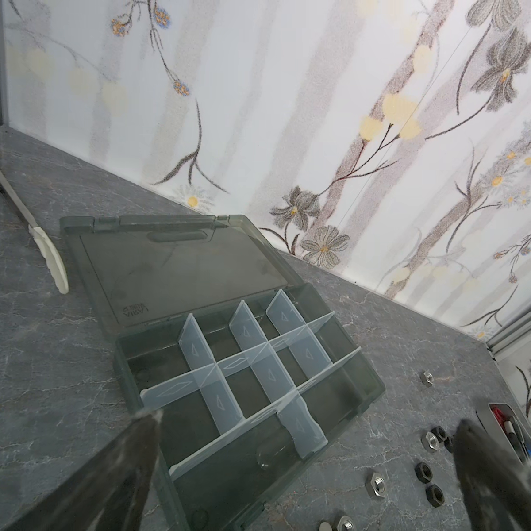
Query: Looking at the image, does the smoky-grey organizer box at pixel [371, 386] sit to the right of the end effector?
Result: Yes
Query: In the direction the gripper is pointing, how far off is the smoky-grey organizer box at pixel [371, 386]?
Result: 0.254 metres
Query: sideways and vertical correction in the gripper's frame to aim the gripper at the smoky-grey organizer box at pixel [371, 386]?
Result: Right 0.103 metres and down 0.264 metres
